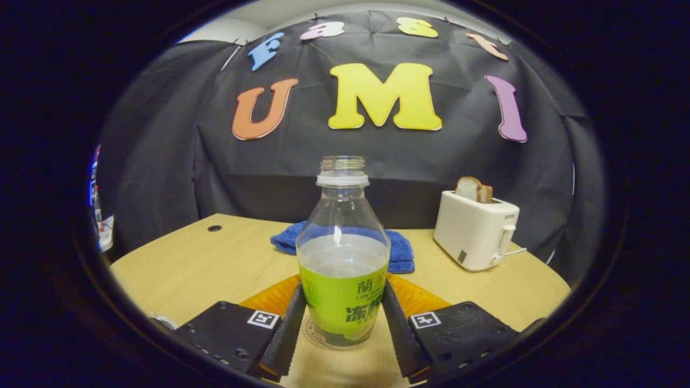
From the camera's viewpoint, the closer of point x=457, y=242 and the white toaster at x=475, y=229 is the white toaster at x=475, y=229.
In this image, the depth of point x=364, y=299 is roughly 0.092 m.
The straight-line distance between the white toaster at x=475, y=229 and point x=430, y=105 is 0.437 m.
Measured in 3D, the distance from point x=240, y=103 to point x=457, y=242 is 1.066 m.
